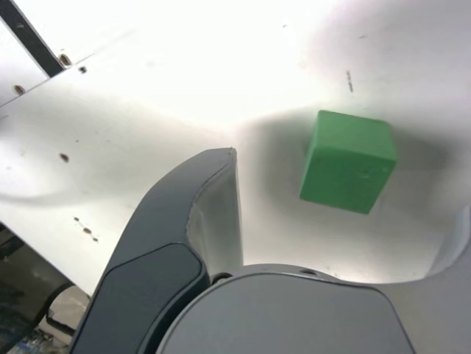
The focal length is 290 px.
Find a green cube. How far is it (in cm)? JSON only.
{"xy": [347, 161], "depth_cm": 14.4}
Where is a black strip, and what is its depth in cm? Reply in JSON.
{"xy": [29, 39], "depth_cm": 19.9}
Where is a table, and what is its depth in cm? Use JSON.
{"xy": [148, 88], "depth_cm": 19.8}
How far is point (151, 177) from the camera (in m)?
0.26
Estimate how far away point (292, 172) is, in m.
0.21
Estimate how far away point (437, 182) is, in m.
0.18
